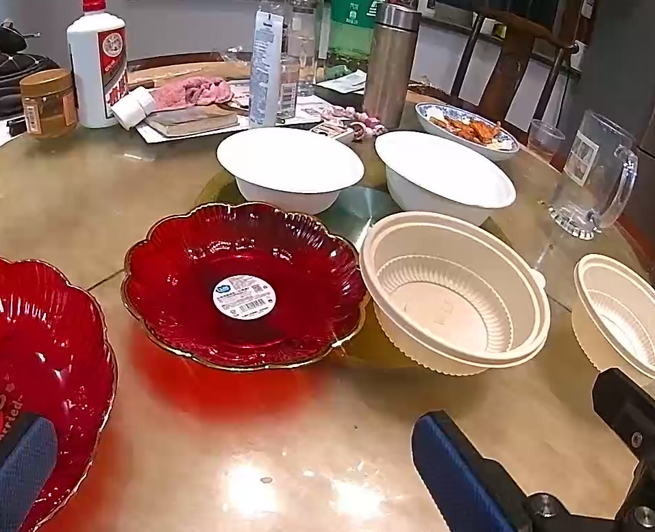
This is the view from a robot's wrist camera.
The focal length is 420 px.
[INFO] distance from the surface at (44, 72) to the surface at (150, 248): 14.6 in
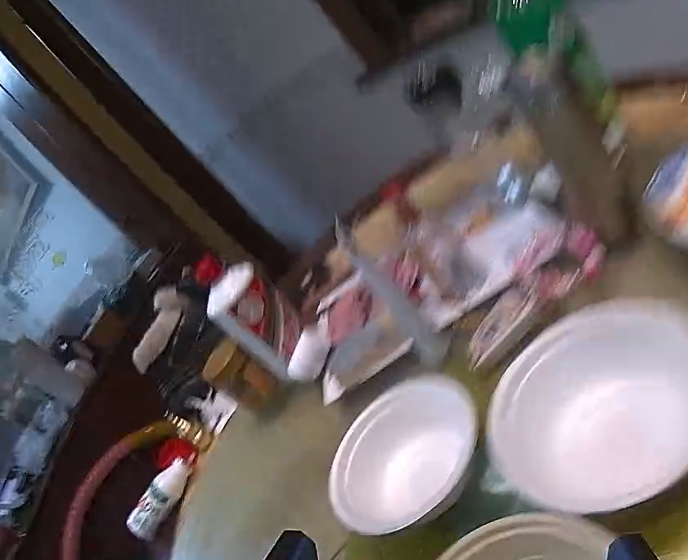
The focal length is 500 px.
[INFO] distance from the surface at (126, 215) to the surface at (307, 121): 28.9 in
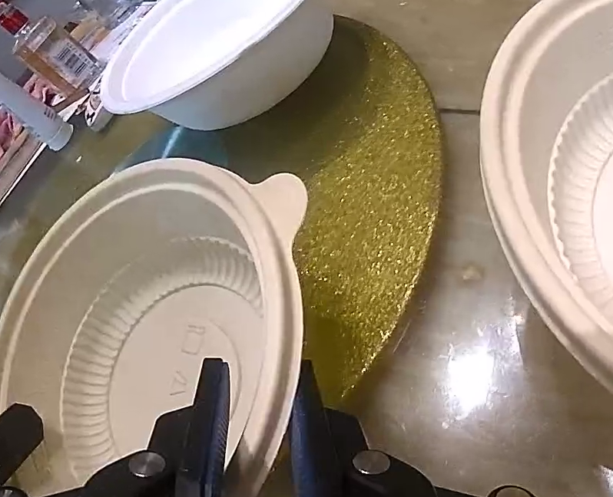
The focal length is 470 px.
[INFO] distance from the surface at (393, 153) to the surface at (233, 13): 6.0 in
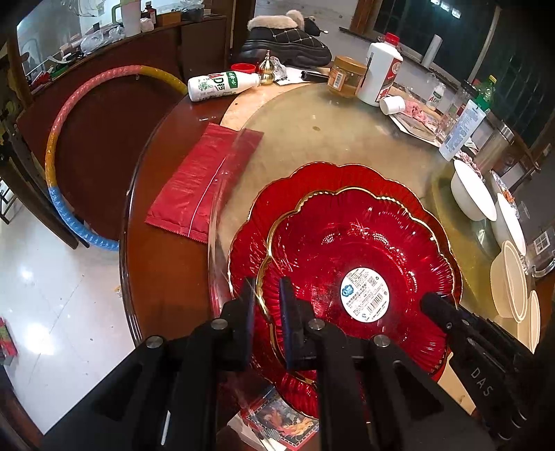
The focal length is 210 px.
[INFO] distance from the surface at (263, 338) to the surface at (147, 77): 43.4 in
